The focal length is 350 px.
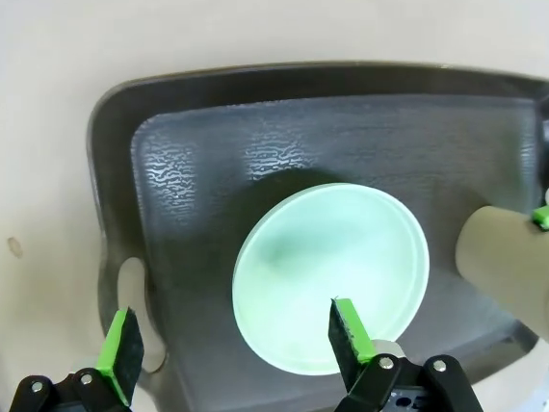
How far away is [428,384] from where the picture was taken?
0.285ft

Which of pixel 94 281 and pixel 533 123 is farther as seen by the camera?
pixel 533 123

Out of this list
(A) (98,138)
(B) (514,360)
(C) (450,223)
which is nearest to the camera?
(A) (98,138)

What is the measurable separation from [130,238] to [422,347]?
0.836ft

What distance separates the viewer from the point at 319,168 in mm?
224

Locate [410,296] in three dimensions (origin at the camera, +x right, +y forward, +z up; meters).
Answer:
(0.082, 0.195, -0.054)

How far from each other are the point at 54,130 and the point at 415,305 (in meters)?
0.249

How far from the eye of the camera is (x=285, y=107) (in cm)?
21.2

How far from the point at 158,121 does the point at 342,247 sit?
0.138m

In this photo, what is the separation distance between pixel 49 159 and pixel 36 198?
1.12 inches

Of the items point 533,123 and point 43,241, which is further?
point 533,123

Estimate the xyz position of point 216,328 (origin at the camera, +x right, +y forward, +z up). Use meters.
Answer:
(-0.040, 0.231, -0.085)

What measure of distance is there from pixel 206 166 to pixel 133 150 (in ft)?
0.151

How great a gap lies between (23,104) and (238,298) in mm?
183

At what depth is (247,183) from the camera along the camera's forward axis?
215mm

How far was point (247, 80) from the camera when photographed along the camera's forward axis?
0.185 metres

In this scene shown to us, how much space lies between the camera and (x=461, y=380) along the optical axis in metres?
0.082

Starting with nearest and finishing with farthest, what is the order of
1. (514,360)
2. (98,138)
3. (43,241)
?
(98,138) < (43,241) < (514,360)

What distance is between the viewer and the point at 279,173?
0.717ft

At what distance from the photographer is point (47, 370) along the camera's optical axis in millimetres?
217

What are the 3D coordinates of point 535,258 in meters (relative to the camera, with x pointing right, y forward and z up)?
(0.163, 0.173, -0.032)

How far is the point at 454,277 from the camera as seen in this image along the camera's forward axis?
0.870 ft
